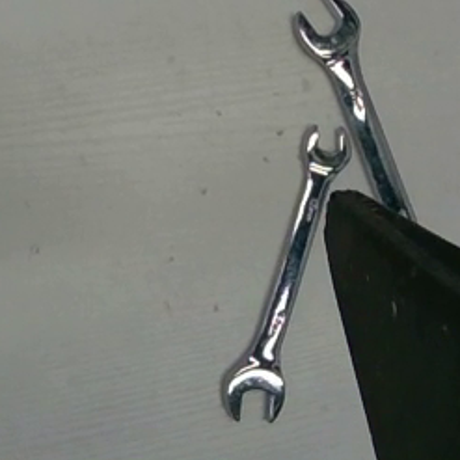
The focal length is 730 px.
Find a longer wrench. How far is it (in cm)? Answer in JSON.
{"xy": [338, 51], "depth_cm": 37.7}
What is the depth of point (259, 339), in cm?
34.5
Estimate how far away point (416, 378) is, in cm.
10.3
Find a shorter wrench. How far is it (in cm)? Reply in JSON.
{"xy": [259, 371], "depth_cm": 34.2}
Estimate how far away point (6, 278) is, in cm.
33.3
